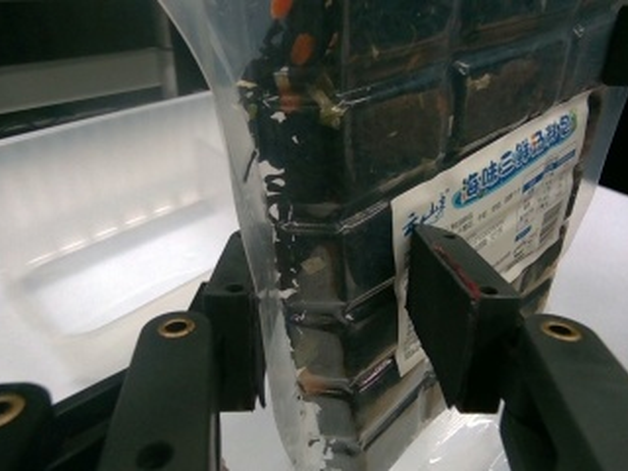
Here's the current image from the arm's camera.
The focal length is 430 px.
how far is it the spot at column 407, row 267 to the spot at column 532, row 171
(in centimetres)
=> 7.1 cm
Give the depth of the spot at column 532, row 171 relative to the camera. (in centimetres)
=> 14.1 cm
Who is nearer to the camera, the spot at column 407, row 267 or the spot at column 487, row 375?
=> the spot at column 487, row 375
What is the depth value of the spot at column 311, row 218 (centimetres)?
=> 7.9 cm
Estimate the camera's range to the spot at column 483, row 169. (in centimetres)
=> 11.1 cm
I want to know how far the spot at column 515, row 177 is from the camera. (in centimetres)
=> 13.1 cm
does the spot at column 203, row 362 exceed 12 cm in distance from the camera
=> no
